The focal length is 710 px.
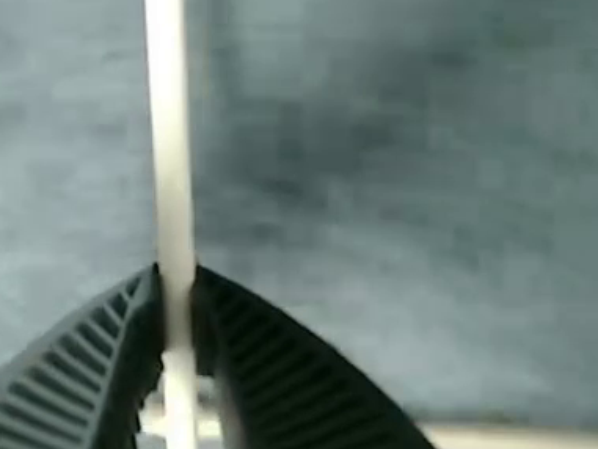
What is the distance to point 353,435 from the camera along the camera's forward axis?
92 millimetres

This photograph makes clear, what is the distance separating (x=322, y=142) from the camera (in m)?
0.132

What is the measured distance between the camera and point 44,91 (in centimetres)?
12.4

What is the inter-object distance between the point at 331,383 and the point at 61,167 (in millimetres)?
66

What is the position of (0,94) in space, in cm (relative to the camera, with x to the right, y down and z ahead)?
(-5.4, -2.3, 12.3)

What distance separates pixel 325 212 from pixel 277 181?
0.038ft

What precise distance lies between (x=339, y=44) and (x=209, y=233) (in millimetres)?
44

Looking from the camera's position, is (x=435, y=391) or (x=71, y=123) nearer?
(x=71, y=123)

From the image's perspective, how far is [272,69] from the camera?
126 millimetres

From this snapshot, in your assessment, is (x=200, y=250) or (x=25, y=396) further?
(x=200, y=250)

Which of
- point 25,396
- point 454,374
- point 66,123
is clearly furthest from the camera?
point 454,374

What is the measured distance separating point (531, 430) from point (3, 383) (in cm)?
11.5

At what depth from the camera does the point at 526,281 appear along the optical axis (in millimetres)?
148

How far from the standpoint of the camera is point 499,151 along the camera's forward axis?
13.6 cm

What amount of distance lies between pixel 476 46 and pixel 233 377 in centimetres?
7.2

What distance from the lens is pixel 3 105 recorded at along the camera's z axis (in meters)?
0.124

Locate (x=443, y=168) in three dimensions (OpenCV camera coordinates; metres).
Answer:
(0.027, -0.011, 0.137)

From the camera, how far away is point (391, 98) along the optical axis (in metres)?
0.130

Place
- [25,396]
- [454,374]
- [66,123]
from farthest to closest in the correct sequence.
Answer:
[454,374]
[66,123]
[25,396]

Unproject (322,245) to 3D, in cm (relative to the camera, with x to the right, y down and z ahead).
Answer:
(0.5, 0.4, 14.1)

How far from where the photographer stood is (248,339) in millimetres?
108

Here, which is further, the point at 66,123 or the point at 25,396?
the point at 66,123

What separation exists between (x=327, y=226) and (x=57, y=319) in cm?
5.8
